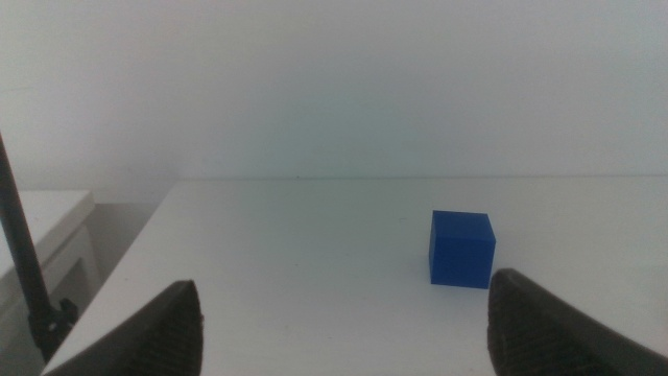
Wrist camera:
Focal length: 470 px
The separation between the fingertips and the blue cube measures 308 millimetres.
